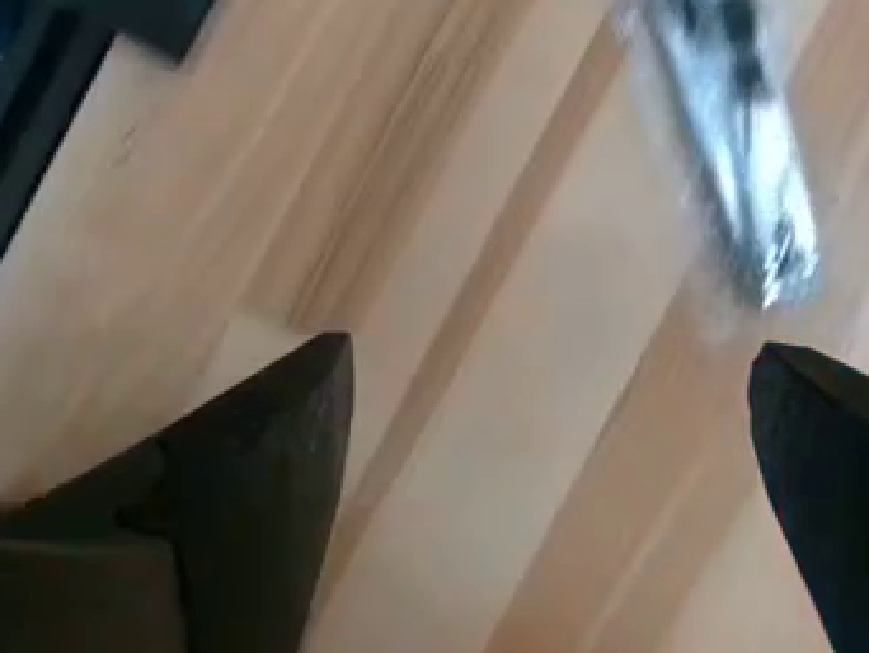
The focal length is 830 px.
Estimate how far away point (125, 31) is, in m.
0.181
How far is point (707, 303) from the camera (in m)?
0.188
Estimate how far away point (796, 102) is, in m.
0.187
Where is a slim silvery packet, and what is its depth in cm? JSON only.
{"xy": [689, 11], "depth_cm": 18.5}
